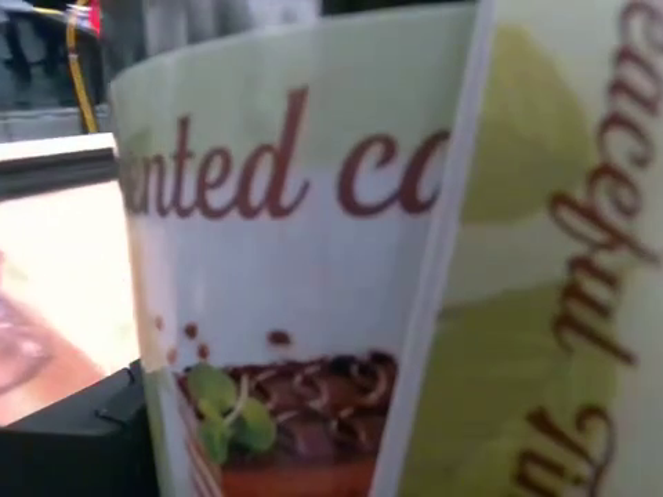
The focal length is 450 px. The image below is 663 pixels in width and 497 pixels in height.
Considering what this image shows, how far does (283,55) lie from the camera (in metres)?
0.048

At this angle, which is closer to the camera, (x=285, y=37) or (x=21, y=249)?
(x=285, y=37)

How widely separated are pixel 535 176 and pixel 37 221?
0.613 metres

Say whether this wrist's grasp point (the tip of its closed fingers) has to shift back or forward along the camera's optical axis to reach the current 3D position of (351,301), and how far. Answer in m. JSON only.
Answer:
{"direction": "back", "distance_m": 0.059}

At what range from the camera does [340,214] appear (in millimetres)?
49

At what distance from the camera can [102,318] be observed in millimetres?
410

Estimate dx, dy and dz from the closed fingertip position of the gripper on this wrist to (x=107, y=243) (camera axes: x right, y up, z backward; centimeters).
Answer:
(-27.0, 2.4, -41.2)

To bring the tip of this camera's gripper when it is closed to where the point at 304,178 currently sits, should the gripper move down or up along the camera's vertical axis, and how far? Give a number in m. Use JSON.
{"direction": "up", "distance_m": 0.026}

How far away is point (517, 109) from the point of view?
4.4 cm

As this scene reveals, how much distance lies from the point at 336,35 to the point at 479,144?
0.061 ft

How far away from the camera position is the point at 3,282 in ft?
1.425

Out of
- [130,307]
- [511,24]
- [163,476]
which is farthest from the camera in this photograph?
[130,307]

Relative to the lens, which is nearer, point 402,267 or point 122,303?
point 402,267

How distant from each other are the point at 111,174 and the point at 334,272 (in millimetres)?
691

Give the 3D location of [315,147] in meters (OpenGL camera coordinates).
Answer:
(-0.002, 0.011, -0.048)

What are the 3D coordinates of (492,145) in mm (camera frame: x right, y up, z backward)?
(17, 11, -45)

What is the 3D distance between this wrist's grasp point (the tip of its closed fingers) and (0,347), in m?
0.348

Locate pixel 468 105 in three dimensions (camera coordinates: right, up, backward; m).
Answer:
(0.014, 0.015, -0.045)

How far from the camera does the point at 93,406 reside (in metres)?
0.063

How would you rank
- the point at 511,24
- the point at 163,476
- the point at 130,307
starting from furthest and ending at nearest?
the point at 130,307, the point at 163,476, the point at 511,24

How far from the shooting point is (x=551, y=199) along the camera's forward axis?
0.045m

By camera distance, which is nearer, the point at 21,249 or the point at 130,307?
the point at 130,307

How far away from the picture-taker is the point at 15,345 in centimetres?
36.2

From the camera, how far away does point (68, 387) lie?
34.0 centimetres

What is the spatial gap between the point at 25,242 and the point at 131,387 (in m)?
0.523

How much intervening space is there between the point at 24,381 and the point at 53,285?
126mm

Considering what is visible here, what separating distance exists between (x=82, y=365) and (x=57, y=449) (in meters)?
0.360
